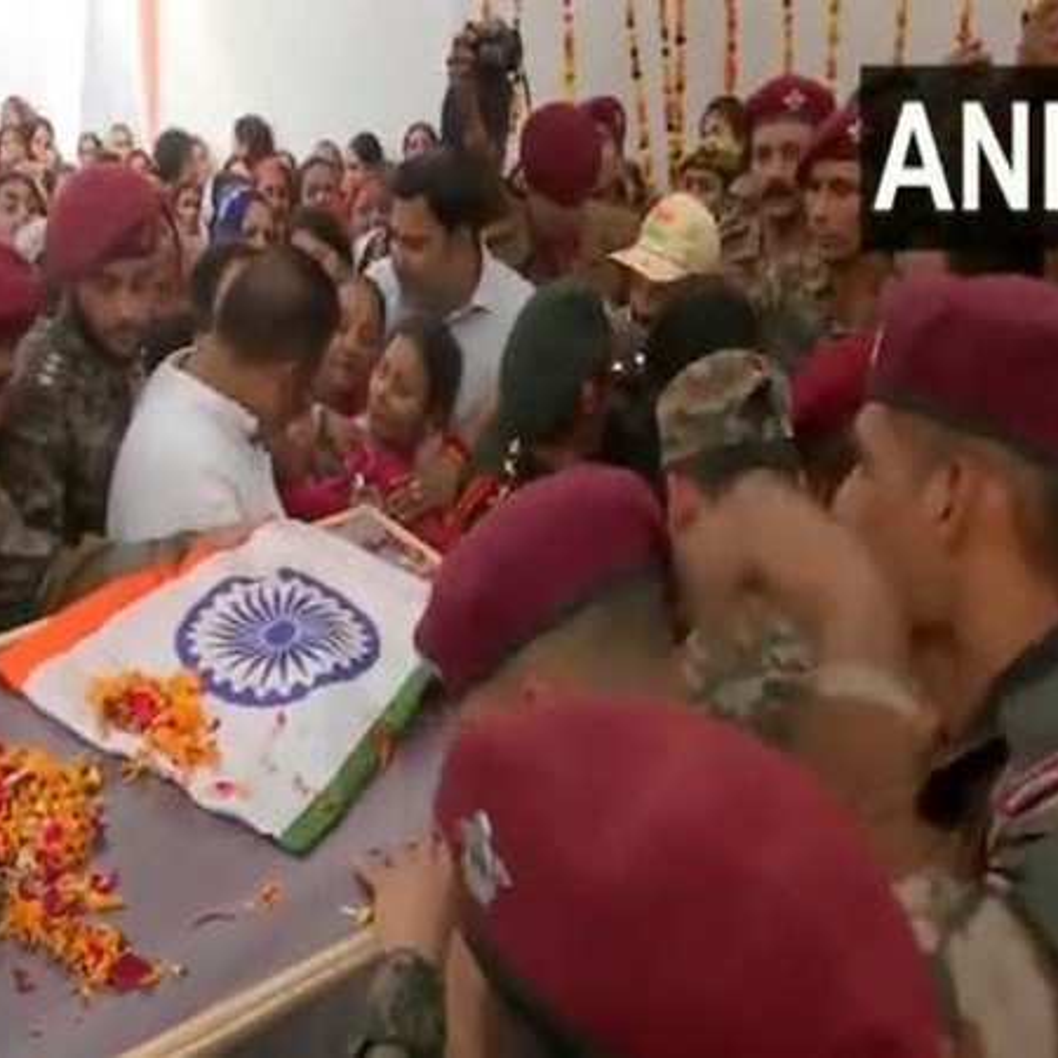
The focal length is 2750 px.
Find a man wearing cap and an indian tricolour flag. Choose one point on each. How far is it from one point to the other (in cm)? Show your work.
Man wearing cap: pixel (694, 478), depth ~ 367.3 cm
Indian tricolour flag: pixel (257, 668), depth ~ 381.7 cm
Difference in the image plane ~ 64.9 cm
Depth difference = 381.7 - 367.3 = 14.4 cm
Total distance = sqrt(difference in the image plane**2 + depth difference**2) = sqrt(64.9**2 + 14.4**2) = 66.5 cm
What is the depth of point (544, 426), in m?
4.52
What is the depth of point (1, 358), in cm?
442.3
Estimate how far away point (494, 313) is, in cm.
561.3
